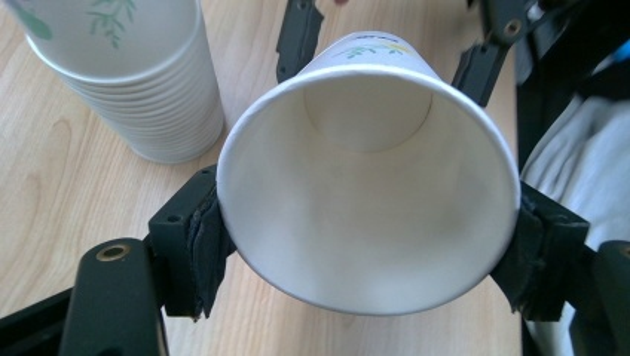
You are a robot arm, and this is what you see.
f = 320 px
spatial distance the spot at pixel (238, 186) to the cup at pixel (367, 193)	65 mm
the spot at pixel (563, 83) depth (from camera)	351 mm
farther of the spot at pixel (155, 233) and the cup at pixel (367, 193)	the cup at pixel (367, 193)
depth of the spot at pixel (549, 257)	70 mm
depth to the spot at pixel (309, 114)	151 mm
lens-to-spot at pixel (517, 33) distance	120 mm
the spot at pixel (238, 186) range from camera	87 mm
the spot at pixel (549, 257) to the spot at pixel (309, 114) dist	108 mm
